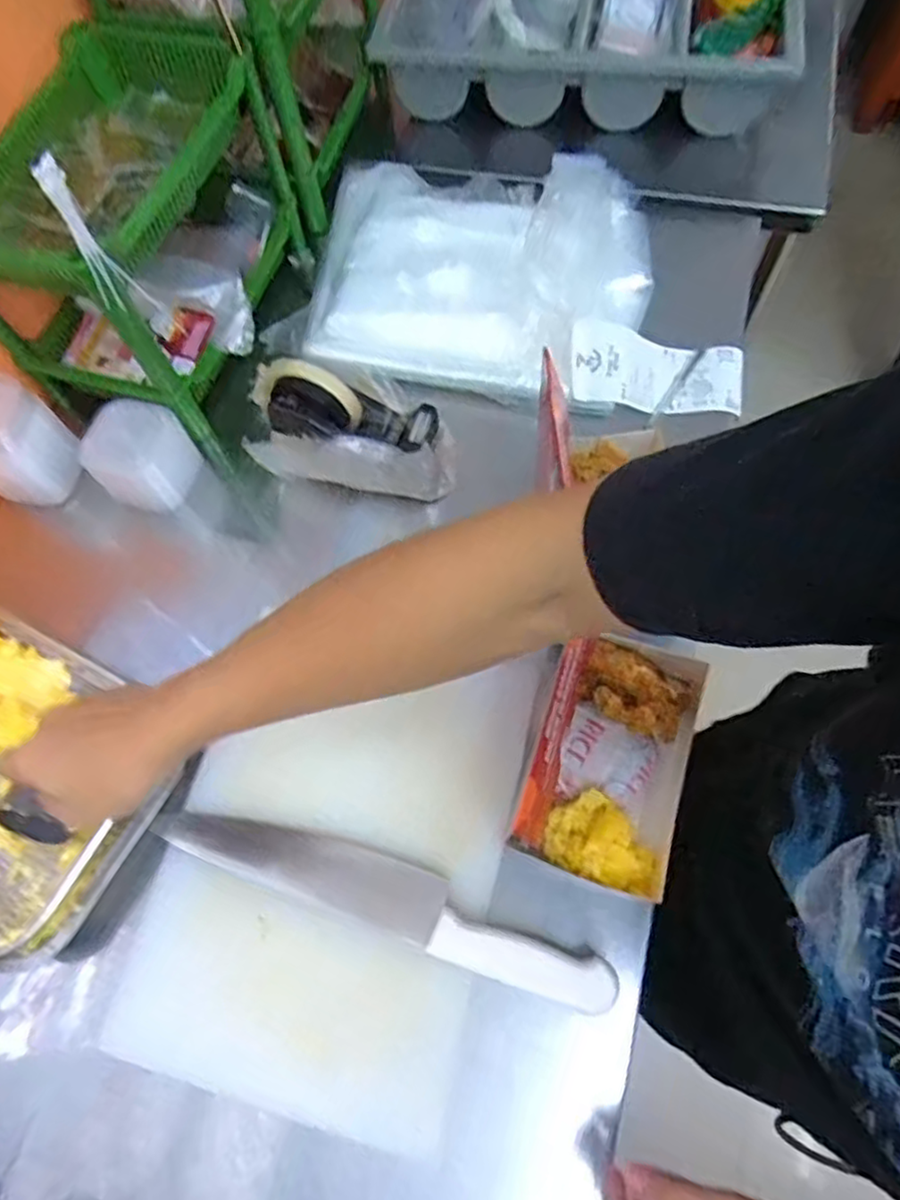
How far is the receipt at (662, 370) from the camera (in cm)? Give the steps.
Opposite edges: (570, 360), (742, 386)
Real size across the view: about 17.5 cm
Size in pixels = sqrt((742 - 570)^2 + (386 - 360)^2) = 174 px
Focal length: about 670 px
Distance = focal length * real size / size in pixels = 670 * 17.5 / 174 = 67.4 cm
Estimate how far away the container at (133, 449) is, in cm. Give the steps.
Opposite edges: (90, 424), (194, 484)
Real size across the view: about 11.6 cm
Size in pixels = sqrt((194 - 90)^2 + (484 - 424)^2) = 120 px
Distance = focal length * real size / size in pixels = 670 * 11.6 / 120 = 64.8 cm
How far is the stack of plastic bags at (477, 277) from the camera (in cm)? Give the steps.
Opposite edges: (317, 277), (653, 277)
Real size across the view: about 37.0 cm
Size in pixels = 653 - 317 = 336 px
Distance = focal length * real size / size in pixels = 670 * 37.0 / 336 = 73.8 cm
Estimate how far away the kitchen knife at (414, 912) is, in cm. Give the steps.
Opposite edges: (176, 814), (620, 992)
Real size across the view: about 35.0 cm
Size in pixels = sqrt((620 - 176)^2 + (992 - 814)^2) = 478 px
Distance = focal length * real size / size in pixels = 670 * 35.0 / 478 = 49.1 cm
